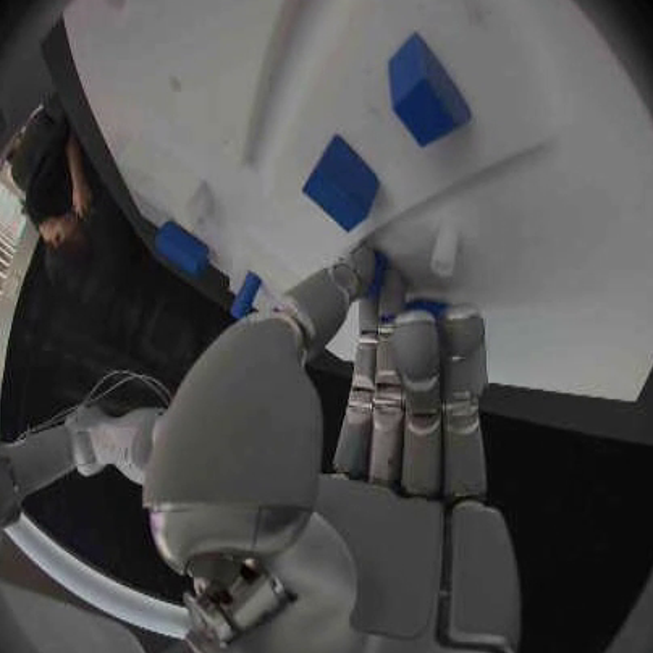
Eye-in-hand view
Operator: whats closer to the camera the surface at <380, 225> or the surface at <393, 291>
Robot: The surface at <380, 225> is nearer.
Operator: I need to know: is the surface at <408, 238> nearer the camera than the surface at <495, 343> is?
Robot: yep
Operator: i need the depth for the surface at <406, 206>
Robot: It's roughly 73 millimeters from the lens.
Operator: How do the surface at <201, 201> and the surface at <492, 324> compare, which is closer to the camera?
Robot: The closer one is the surface at <492, 324>.
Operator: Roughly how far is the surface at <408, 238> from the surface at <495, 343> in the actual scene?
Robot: Straight line: 80 millimeters.
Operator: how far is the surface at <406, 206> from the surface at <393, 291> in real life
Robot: About 44 millimeters.
